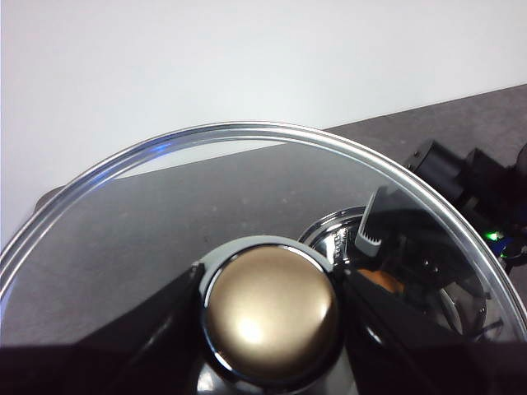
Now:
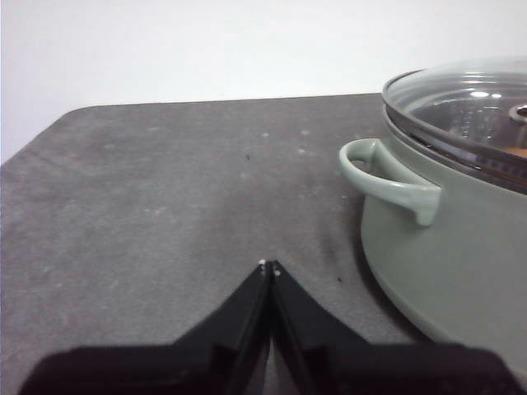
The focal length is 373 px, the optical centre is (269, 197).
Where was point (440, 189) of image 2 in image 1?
hidden
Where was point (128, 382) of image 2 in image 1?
on the gripper
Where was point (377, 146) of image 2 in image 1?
hidden
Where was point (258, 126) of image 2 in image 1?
[208, 198]
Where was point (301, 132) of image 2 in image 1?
[242, 200]
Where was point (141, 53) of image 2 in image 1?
[94, 144]
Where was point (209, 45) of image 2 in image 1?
[152, 128]
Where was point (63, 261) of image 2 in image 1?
hidden
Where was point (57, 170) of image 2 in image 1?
[61, 281]
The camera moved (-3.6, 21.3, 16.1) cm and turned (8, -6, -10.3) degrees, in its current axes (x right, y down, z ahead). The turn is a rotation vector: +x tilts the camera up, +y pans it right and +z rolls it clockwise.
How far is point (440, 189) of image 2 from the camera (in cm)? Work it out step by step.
Same point in image 1: hidden, so can't triangulate
Depth ~ 20.9 cm
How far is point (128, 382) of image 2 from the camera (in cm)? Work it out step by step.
Same point in image 1: it moves with the camera, so can't triangulate
Depth ~ 5.1 cm
